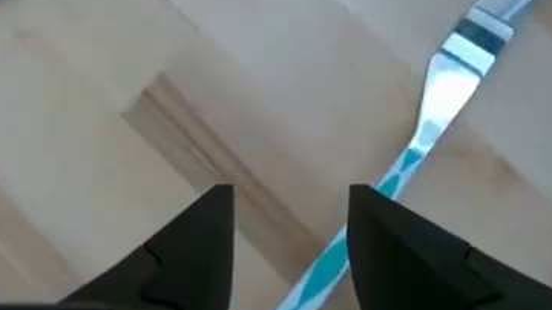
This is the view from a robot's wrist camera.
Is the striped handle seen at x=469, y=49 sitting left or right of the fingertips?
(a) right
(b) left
(a) right
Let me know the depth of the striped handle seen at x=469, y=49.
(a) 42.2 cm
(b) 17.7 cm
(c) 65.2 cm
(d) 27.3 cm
(b) 17.7 cm
